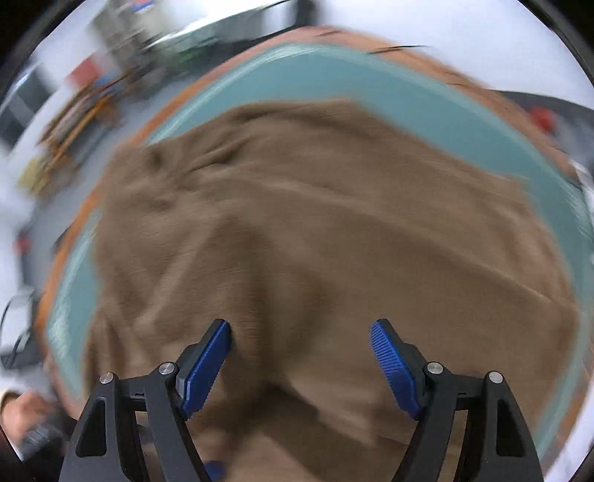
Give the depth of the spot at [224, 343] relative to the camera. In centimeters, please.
The spot at [224, 343] sits about 10.2 cm away.

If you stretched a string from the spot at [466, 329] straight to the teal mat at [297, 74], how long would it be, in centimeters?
That's roughly 40.7 cm.

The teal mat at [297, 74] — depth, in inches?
The camera is 11.1 in from the teal mat at [297, 74].

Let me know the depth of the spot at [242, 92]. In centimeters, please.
27.7 cm, roughly.

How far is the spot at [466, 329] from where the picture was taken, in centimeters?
12.9 cm from the camera.

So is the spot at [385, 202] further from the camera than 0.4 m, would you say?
no

